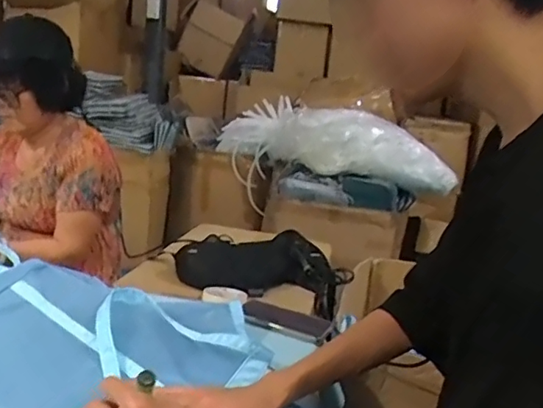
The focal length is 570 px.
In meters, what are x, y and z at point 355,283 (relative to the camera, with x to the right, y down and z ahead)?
(0.223, 0.209, 1.500)

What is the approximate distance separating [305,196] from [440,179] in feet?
1.935

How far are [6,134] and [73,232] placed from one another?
314 mm

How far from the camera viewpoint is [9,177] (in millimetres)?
1290

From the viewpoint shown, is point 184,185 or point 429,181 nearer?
point 429,181

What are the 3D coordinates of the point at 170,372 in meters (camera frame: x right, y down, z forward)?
(-0.140, 0.232, 0.782)

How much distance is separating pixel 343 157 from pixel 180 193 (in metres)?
0.900

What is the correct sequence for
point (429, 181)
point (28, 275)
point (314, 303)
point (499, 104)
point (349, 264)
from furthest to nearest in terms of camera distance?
1. point (349, 264)
2. point (429, 181)
3. point (314, 303)
4. point (28, 275)
5. point (499, 104)

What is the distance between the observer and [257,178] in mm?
2819

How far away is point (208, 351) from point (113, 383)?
0.804 feet

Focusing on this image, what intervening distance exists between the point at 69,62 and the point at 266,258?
611 mm

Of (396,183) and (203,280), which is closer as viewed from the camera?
(203,280)

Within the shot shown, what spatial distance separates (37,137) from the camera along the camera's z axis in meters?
1.248

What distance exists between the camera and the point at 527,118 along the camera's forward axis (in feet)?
1.892

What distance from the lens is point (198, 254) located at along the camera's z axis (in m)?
1.205

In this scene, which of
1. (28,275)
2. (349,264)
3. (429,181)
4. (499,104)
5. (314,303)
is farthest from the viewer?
(349,264)

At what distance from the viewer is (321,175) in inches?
102.95

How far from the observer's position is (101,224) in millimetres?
1292

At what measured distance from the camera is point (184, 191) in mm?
2916

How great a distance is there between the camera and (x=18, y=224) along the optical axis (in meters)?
1.268

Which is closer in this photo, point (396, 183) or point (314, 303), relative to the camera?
point (314, 303)

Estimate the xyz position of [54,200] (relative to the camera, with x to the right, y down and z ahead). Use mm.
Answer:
(-477, -7, 1244)

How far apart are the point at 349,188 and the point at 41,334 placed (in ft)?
6.393
